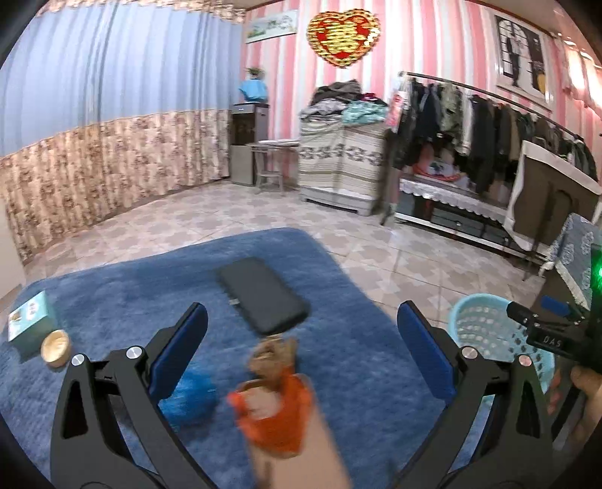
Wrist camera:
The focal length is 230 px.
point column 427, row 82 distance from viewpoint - 57 in
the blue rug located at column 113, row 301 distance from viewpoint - 11 in
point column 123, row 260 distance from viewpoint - 47 in
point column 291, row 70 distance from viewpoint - 88 in
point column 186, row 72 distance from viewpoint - 73 in
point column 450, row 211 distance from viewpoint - 67 in
